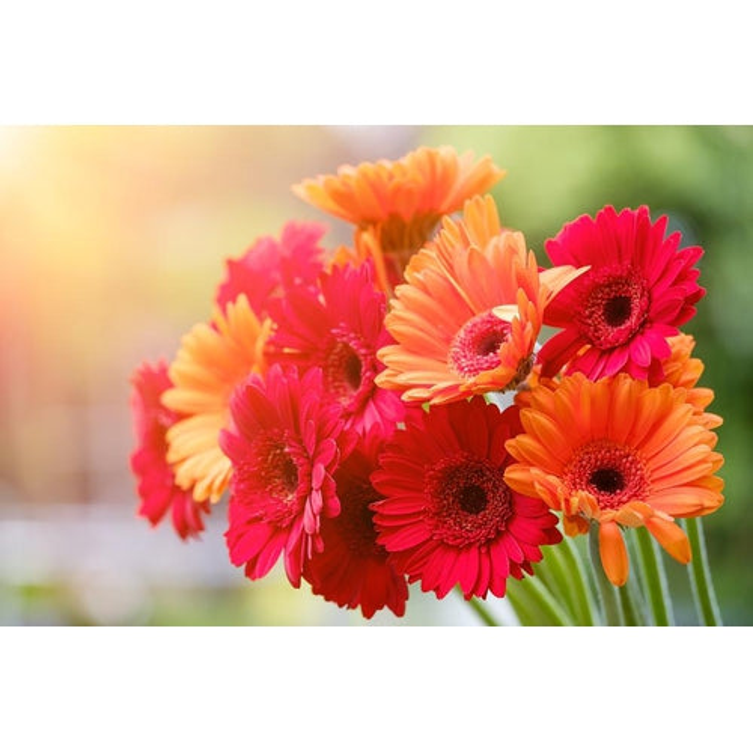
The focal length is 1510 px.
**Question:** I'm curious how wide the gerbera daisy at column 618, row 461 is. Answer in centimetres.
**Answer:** Approximately 9.5 centimetres.

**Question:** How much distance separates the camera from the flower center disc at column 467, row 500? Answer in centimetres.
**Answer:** I'd say 70.2 centimetres.

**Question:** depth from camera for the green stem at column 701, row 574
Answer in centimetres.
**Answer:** It's 77.9 centimetres away.

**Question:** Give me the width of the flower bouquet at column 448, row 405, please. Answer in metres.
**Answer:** Around 0.271 metres across.

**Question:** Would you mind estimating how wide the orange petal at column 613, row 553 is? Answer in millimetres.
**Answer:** My estimate is 12 millimetres.

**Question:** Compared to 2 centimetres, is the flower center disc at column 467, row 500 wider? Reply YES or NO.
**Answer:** YES

